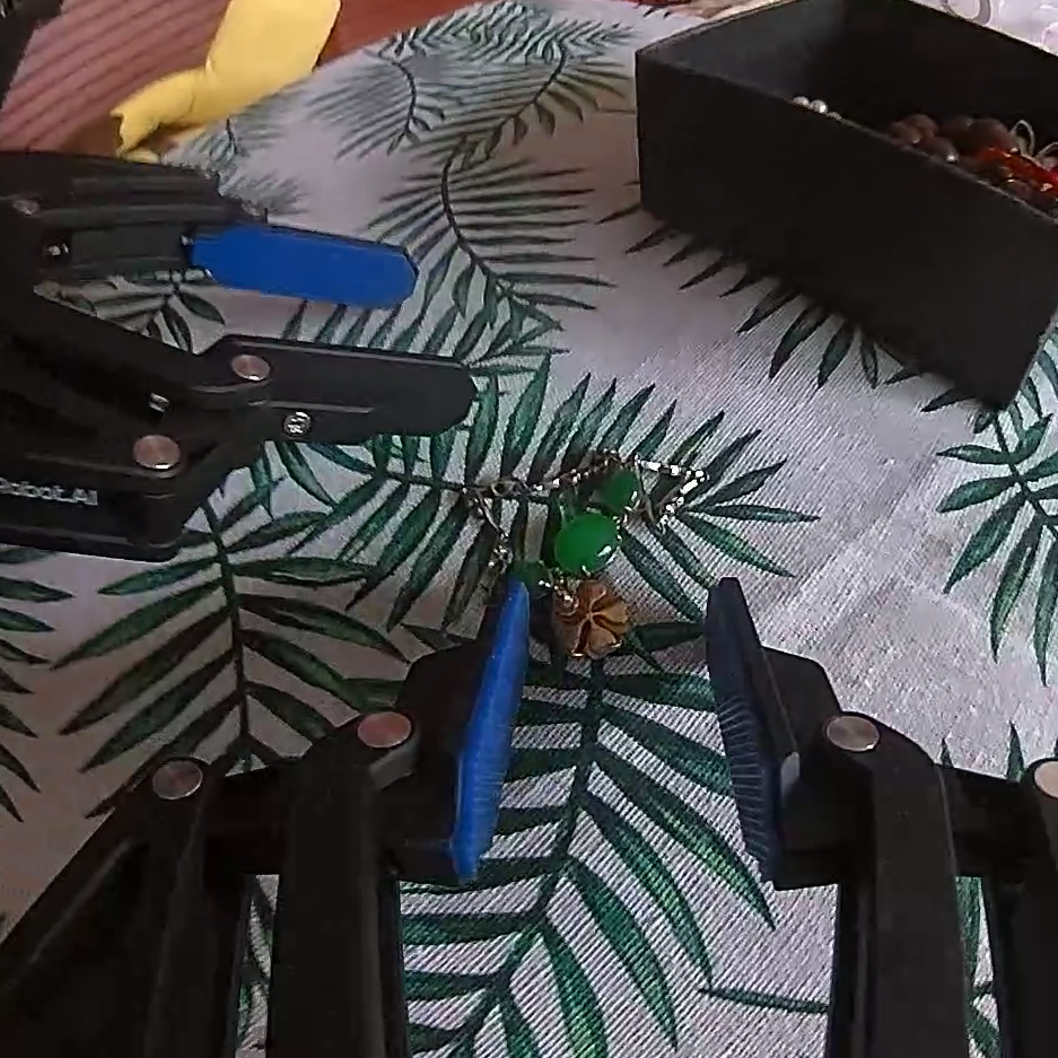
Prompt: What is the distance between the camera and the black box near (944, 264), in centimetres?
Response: ~14.4 centimetres

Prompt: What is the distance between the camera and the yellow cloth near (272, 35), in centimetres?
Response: ~49.1 centimetres

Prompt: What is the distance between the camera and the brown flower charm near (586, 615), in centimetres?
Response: ~12.9 centimetres

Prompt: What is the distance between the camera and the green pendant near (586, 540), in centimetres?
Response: ~14.0 centimetres

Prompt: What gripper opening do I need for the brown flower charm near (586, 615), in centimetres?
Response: ~1.5 centimetres

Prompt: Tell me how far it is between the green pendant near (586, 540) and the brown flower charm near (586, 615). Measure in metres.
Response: ~0.017 metres

